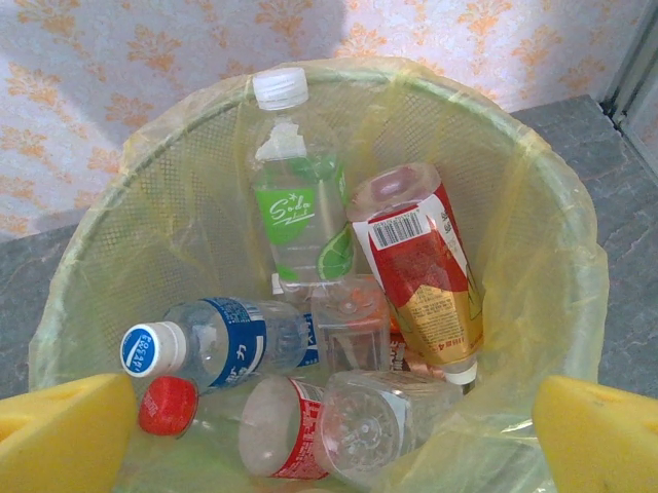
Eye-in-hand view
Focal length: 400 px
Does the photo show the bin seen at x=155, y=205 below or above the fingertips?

Above.

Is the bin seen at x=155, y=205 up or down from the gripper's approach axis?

Down.

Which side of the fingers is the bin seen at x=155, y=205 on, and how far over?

11.7 cm left.

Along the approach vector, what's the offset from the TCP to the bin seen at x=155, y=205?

17.9 cm.

